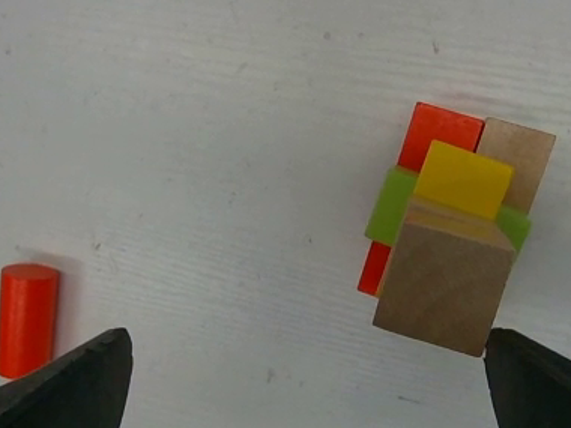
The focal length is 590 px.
[request] In this shot, which object is farther from the gripper's fingertips, the plain brown block located at (450, 263) or the red cylinder? Answer in JSON.
[reply] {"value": "red cylinder"}
[request] Toward the plain brown block located at (450, 263) in the image: is the lime green bar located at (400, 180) moved up or down? Answer in JSON.
[reply] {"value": "down"}
[request] Can you confirm whether the lime green bar is to the right of the gripper? Answer in JSON.
[reply] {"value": true}
[request] With a forward move of 4 centimeters, do the fingertips end up beyond where they'd be level with the lime green bar? Answer in JSON.
[reply] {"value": false}
